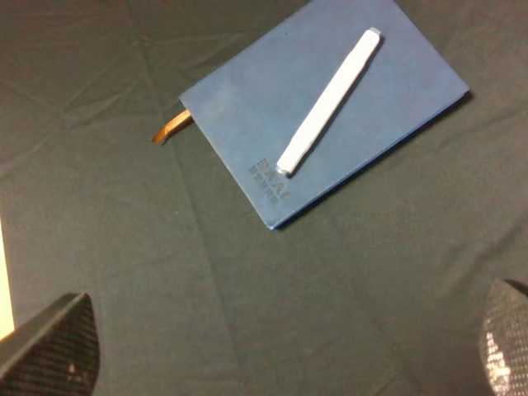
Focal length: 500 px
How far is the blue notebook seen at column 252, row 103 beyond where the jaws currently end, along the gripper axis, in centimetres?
Approx. 34.3 cm.
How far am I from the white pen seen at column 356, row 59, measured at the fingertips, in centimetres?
About 34.6 cm from the white pen.
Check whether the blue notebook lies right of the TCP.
no
